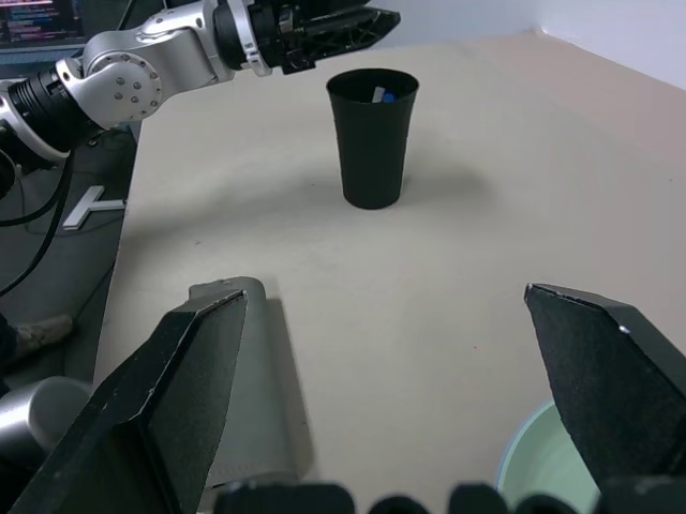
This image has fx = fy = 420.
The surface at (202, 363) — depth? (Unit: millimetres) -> 75 mm
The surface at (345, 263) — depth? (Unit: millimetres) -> 351 mm
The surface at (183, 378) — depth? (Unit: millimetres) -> 68 mm
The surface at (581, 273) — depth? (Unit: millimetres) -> 334 mm
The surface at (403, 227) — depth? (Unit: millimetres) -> 383 mm
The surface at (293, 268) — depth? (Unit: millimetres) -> 351 mm
